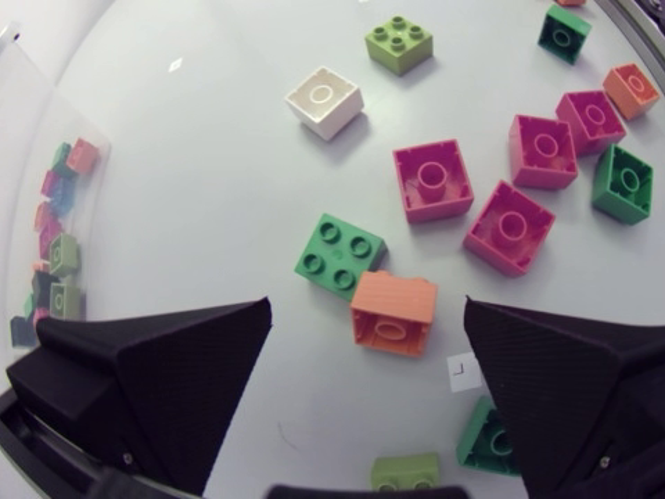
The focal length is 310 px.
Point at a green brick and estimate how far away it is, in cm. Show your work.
Pixel: (344, 251)
Edge pixels: (325, 288), (356, 227)
Size in pixels = √((356 − 325)² + (288 − 227)²) = 68 px
Physical size ≈ 3.1 cm
Depth = focal length × physical size ÷ size in pixels = 310 × 3.1 ÷ 68 = 14.1 cm
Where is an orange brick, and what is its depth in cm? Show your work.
Pixel: (394, 300)
Edge pixels: (350, 304), (431, 320)
Size in pixels = √((431 − 350)² + (320 − 304)²) = 83 px
Physical size ≈ 3.1 cm
Depth = focal length × physical size ÷ size in pixels = 310 × 3.1 ÷ 83 = 11.6 cm
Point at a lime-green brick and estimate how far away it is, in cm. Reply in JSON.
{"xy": [399, 40], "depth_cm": 17.0}
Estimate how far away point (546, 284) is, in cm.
13.7
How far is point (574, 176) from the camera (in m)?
0.13
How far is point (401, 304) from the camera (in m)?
0.12
